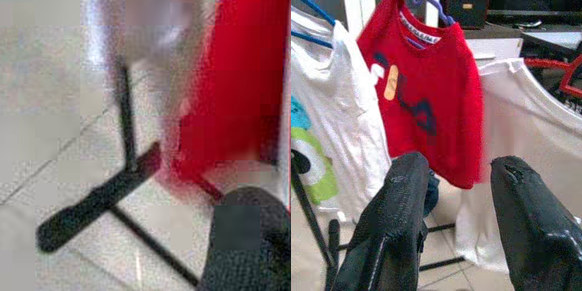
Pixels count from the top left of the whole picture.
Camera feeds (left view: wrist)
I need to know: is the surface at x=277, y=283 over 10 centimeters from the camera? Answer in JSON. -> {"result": false}
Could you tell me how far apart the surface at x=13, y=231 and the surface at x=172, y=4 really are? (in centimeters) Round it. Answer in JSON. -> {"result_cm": 62}
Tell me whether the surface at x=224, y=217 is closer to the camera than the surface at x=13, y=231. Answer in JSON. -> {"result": true}
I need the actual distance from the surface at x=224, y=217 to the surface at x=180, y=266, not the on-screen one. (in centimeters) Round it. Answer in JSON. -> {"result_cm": 85}
